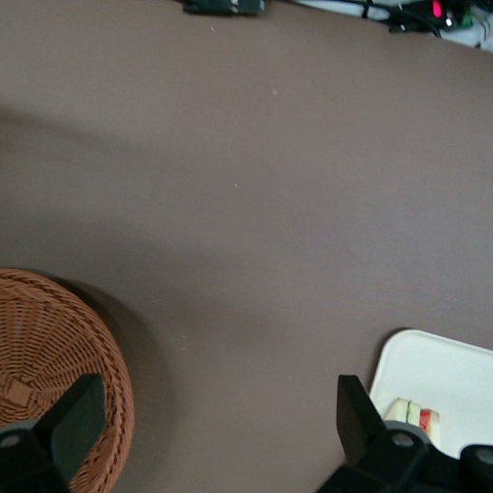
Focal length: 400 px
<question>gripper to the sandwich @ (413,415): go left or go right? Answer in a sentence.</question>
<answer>In the photo, the sandwich @ (413,415) is found to the right of the gripper.</answer>
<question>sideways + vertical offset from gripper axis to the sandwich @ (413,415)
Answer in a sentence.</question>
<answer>To center the sandwich @ (413,415) on the tool axis, the gripper moves 19.0 cm right and 17.2 cm down.</answer>
